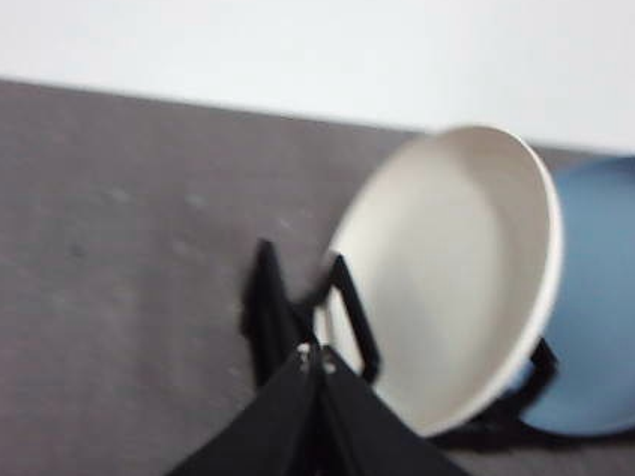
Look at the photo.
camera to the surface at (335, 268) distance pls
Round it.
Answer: About 18 inches.
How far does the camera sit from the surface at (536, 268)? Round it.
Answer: About 14 inches.
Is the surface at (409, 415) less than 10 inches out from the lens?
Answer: No.
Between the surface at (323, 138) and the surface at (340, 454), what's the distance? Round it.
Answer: About 27 inches.
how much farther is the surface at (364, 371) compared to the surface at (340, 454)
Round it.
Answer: About 12 inches.
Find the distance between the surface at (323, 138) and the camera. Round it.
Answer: About 30 inches.
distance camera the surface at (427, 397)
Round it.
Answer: About 16 inches.
